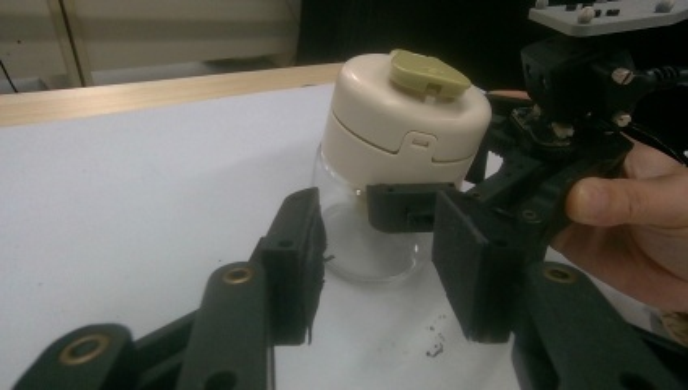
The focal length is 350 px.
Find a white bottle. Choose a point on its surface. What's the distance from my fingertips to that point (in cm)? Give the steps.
Where the fingertips would meet: at (376, 215), depth ≈ 11.2 cm
White bottle: at (409, 109), depth ≈ 14.6 cm
Forward = object depth - fingertip depth = 14.6 - 11.2 = 3.4 cm
Right of the fingertips ≈ 1.7 cm
Down from the fingertips ≈ -4.2 cm
Straight-line distance = √(forward² + right² + down²) = √(3.4² + 1.7² + (-4.2)²) = 5.7 cm
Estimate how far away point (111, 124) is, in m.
0.28
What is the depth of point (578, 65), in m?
0.15
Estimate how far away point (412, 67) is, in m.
0.15
